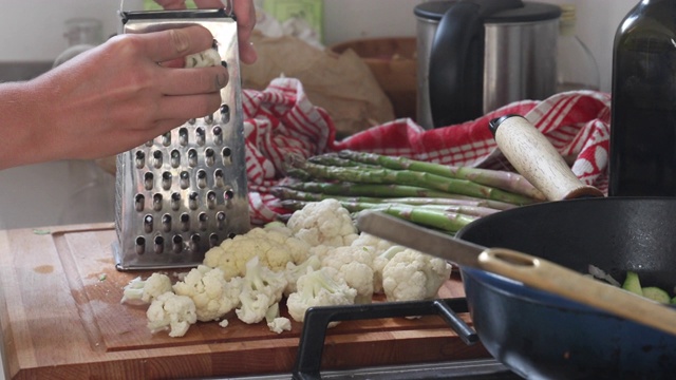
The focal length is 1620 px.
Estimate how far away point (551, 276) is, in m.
0.970
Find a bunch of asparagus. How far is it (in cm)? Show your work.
Location: (404, 188)
Endpoints: (277, 186), (543, 198)
Size in pixels = √((543 - 277)² + (198 - 186)²) = 266 px
Real size ≈ 24.7 cm
Depth = focal length · real size / size in pixels = 1620 · 24.7 / 266 = 150.4 cm
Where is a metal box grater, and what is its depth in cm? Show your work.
Location: (185, 168)
Endpoints: (166, 267), (212, 10)
Size in pixels = √((212 - 166)² + (267 - 10)²) = 261 px
Real size ≈ 22.9 cm
Depth = focal length · real size / size in pixels = 1620 · 22.9 / 261 = 142.1 cm
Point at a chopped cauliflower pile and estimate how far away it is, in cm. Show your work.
Location: (286, 276)
Endpoints: (121, 301), (442, 260)
Size in pixels = √((442 - 121)² + (301 - 260)²) = 324 px
Real size ≈ 26.2 cm
Depth = focal length · real size / size in pixels = 1620 · 26.2 / 324 = 131.0 cm
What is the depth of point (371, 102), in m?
1.969
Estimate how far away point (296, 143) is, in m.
1.658
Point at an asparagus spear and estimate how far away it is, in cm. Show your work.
Location: (412, 182)
Endpoints: (292, 163), (534, 201)
Size in pixels = √((534 - 292)² + (201 - 163)²) = 245 px
Real size ≈ 22.9 cm
Depth = focal length · real size / size in pixels = 1620 · 22.9 / 245 = 151.4 cm
